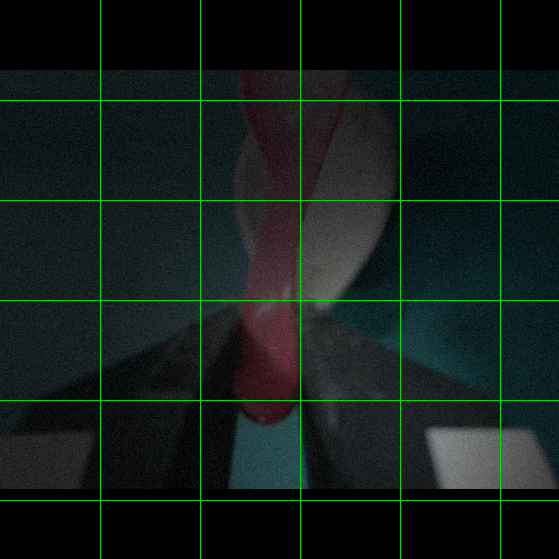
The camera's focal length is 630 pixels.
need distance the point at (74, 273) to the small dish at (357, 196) 13.6 cm
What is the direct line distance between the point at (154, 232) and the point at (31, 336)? 7.3 cm
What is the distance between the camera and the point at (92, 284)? 28.7 cm
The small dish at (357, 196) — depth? 25.2 cm
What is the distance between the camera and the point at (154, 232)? 28.8 cm
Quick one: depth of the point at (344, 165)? 25.8 cm
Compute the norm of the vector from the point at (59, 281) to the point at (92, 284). 1.8 cm
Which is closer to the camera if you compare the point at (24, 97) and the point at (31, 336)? the point at (31, 336)
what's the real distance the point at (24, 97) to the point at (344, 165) 19.7 cm
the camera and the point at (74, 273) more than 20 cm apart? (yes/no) yes
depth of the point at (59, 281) 29.3 cm
